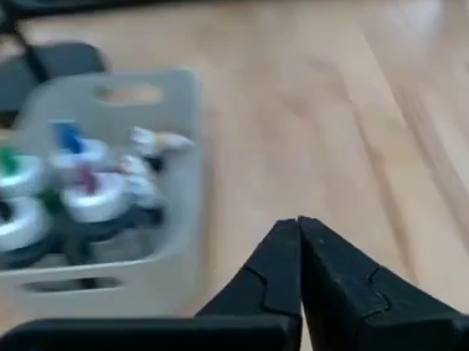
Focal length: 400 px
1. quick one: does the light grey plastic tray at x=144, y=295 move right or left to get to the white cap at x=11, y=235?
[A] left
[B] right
A
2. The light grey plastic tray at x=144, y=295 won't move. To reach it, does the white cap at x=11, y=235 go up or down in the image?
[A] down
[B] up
A
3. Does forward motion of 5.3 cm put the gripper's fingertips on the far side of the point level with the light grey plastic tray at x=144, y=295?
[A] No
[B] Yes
A
